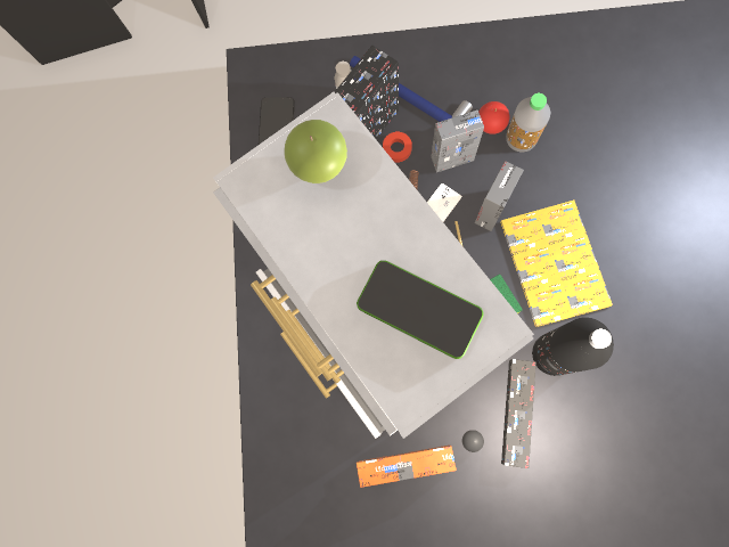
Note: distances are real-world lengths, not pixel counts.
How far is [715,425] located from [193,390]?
1457 mm

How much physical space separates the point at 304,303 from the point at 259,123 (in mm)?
757

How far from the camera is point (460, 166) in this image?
138.9 centimetres

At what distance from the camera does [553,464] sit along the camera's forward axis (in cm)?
125.3

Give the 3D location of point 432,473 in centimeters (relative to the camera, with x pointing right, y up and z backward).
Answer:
(13.1, -38.7, -122.3)

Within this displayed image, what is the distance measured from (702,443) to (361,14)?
1.748 m

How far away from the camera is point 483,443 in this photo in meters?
1.240

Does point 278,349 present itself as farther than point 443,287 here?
Yes

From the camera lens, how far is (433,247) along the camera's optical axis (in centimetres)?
79.7

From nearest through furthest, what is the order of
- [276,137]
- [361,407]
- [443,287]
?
[443,287] < [276,137] < [361,407]

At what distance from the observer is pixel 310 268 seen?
800mm

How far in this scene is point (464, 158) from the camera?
135.9cm

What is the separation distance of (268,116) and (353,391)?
65.4cm

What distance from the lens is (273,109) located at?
143.1 centimetres

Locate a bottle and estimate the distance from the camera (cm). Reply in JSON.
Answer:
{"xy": [527, 123], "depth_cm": 126.5}

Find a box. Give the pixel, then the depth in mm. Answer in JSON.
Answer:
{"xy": [456, 140], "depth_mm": 1244}

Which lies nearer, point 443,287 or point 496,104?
point 443,287

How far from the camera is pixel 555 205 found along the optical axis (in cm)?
134.6

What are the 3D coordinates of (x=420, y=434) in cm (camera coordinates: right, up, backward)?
(11.4, -32.6, -127.8)
